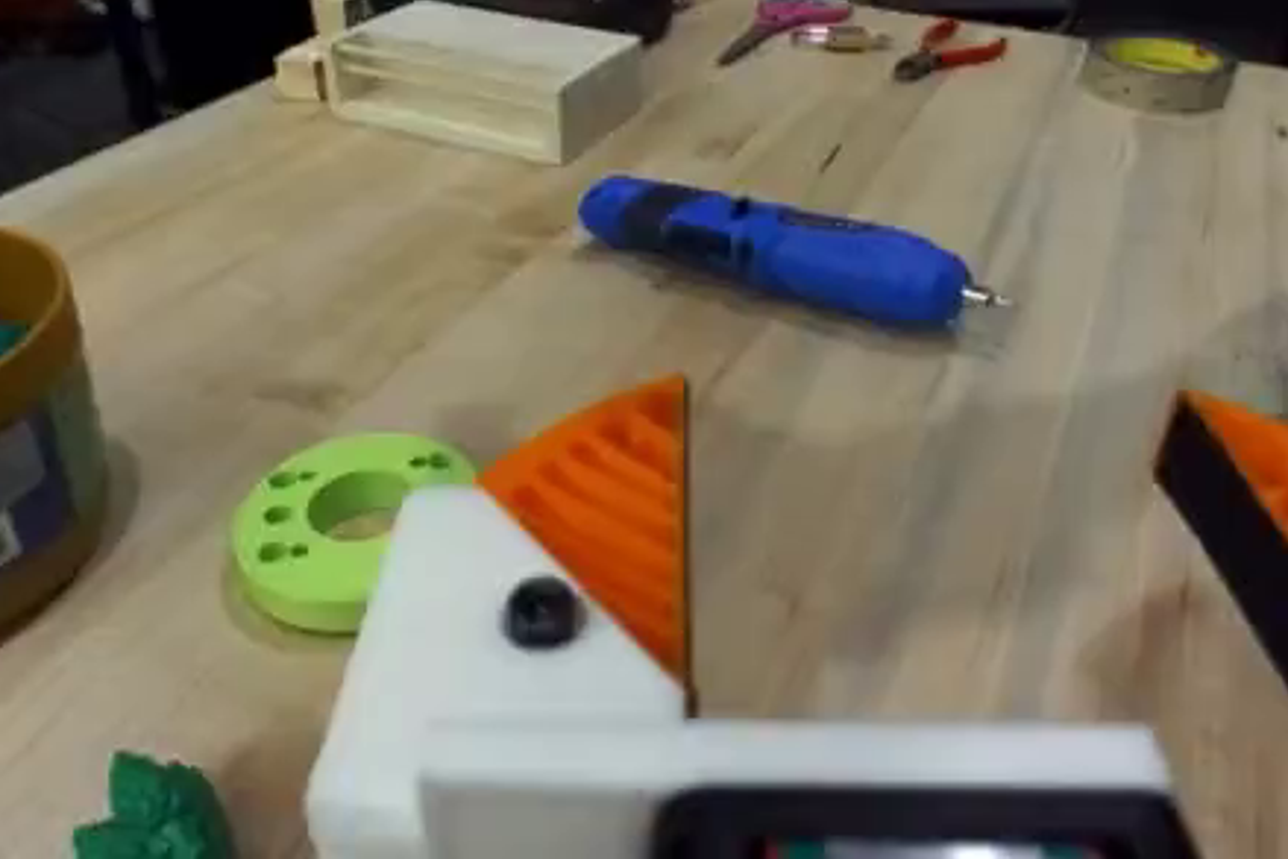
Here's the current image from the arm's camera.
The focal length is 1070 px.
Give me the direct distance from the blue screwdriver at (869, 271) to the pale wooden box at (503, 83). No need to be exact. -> 30 cm
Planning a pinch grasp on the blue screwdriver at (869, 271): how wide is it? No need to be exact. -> 4 cm
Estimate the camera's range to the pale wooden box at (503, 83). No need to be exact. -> 69 cm
